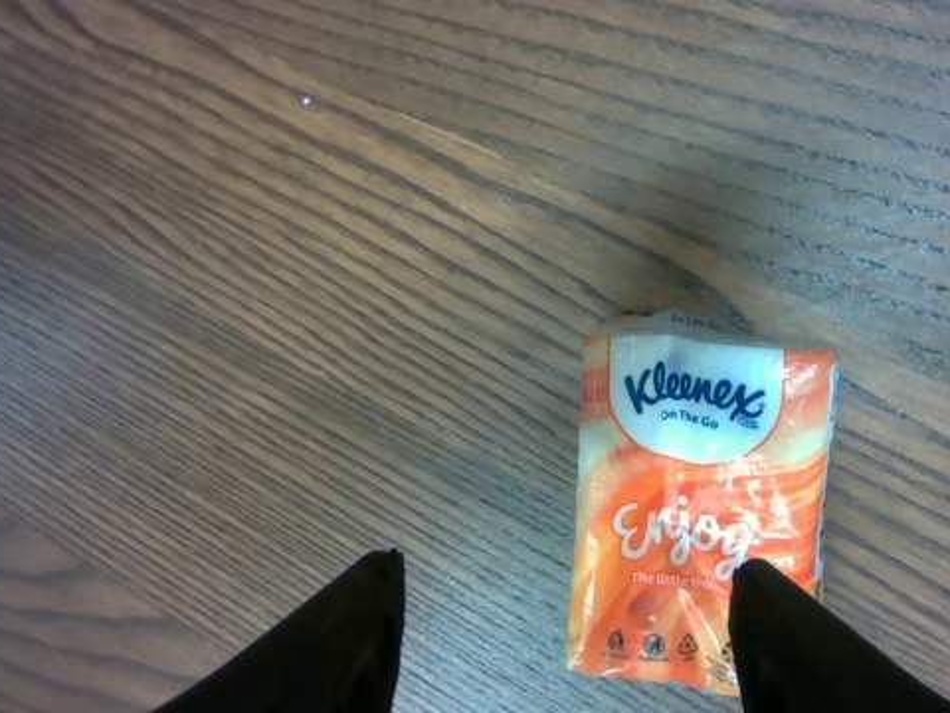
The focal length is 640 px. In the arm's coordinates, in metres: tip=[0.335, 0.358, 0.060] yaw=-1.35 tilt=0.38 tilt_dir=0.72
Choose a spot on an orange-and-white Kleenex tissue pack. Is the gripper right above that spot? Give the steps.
Orange-and-white Kleenex tissue pack: at (707, 405)
Where the gripper would land: (599, 514)
Error right in the image ≈ 0.020 m
Error up in the image ≈ 0.022 m
Image right, in the arm's axes = (cos(yaw), sin(yaw)) = (cos(-1.35), sin(-1.35)) = (0.219, -0.976)
Image up, in the arm's axes = (-sin(yaw), cos(yaw)) = (0.976, 0.219)
Move = error right × image right + error up × image up = 0.020 × (0.219, -0.976) + 0.022 × (0.976, 0.219) = (0.026, -0.015) m
New position = tip + move = (0.335, 0.358) + (0.026, -0.015) = (0.361, 0.343) m
Distance to move = √(0.026² + (-0.015)²) = 0.030 m
Lined up (within 0.02 m)? 0.030 ≥ 0.02, so no
